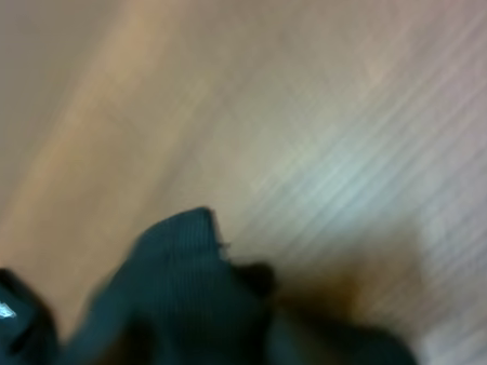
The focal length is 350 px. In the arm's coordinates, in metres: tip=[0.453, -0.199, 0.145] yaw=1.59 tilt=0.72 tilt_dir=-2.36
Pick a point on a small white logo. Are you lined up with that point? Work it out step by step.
Small white logo: pixel (2, 311)
Spot straight below the gripper: (334, 263)
Gap right in the image: about -0.384 m
Gap up in the image: about -0.087 m
Image right, in the arm's axes = (cos(yaw), sin(yaw)) = (cos(1.59), sin(1.59)) = (-0.019, 1.000)
Image up, in the arm's axes = (-sin(yaw), cos(yaw)) = (-1.000, -0.019)
Move = gap right * image right + gap up * image up = -0.384 * (-0.019, 1.000) + (-0.087) * (-1.000, -0.019) = (0.094, -0.382) m
Goal = tip + move = (0.453, -0.199) + (0.094, -0.382) = (0.547, -0.581) m
Distance to move = sqrt(0.094^2 + (-0.382)^2) = 0.393 m
Lined up (within 0.02 m)? 0.393 >= 0.02, so no
